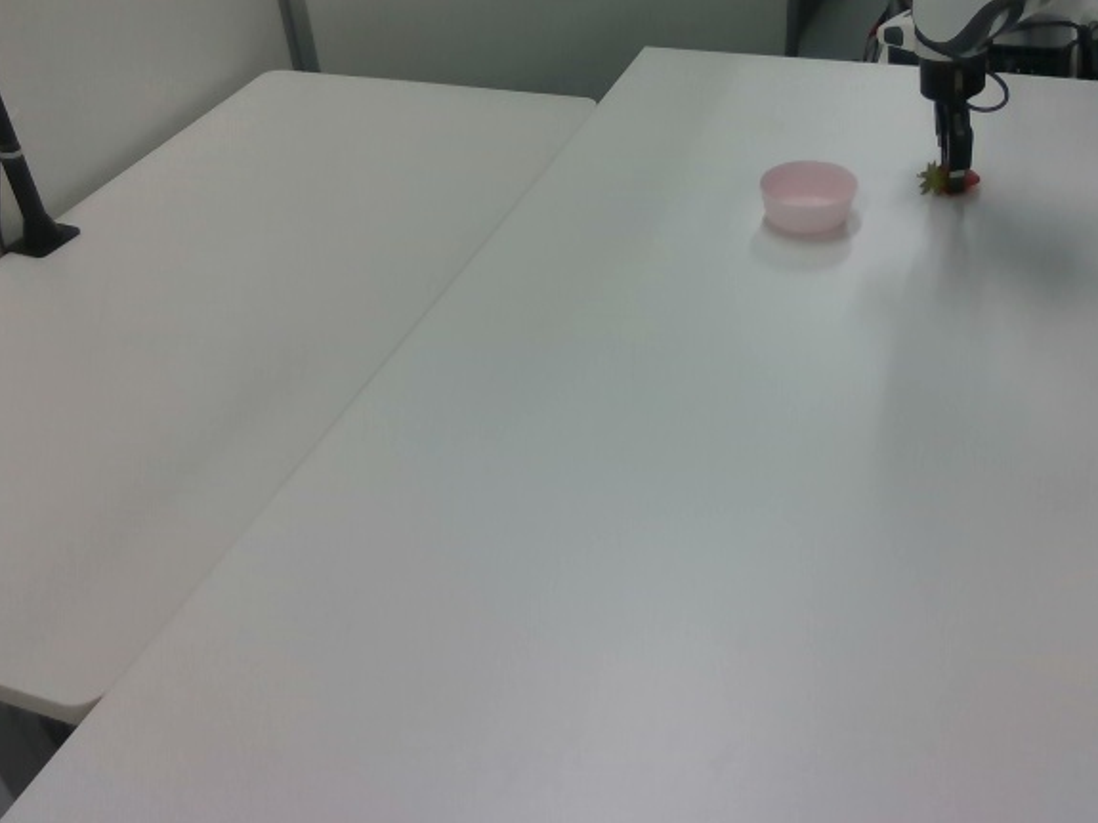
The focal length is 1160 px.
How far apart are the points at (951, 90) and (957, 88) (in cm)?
0.7
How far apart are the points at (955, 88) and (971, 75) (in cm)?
2.2
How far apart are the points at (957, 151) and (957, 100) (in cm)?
6.0
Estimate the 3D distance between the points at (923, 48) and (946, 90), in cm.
5.7
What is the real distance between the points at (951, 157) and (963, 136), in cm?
3.2
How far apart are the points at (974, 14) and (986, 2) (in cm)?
1.7
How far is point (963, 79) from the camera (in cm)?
135.3
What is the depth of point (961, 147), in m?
1.379
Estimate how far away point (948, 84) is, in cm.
135.9
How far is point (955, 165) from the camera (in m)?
1.400
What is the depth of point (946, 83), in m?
1.359
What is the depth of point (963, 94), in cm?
136.4
